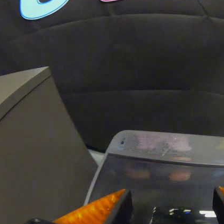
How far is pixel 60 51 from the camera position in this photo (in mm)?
720

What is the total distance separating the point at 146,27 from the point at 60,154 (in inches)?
21.46

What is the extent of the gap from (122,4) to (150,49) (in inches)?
9.19

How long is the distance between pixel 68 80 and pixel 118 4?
0.438 metres

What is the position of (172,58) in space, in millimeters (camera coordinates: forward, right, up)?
(604, 213, 238)

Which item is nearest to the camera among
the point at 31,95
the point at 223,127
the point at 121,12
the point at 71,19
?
the point at 31,95

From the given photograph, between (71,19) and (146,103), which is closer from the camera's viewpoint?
(71,19)

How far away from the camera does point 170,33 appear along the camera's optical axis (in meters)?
0.545

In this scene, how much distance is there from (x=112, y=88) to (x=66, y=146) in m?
0.511

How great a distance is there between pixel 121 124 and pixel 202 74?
0.493m

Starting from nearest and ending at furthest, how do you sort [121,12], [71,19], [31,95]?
[31,95], [121,12], [71,19]

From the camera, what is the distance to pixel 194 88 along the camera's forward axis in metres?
0.650

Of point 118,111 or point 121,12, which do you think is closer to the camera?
point 121,12

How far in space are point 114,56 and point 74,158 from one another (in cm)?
50.0

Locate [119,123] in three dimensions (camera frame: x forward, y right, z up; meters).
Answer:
(0.906, 0.041, -0.069)

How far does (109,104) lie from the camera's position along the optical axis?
2.748 feet

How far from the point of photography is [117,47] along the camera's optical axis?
64.6 centimetres

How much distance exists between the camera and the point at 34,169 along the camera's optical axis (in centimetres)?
23.0

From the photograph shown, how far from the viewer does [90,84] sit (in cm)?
79.4

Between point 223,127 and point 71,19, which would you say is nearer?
point 71,19

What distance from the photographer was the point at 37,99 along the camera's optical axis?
241mm

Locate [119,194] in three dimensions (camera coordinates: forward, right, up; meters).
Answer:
(0.139, 0.002, -0.082)

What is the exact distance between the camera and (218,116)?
0.700 m
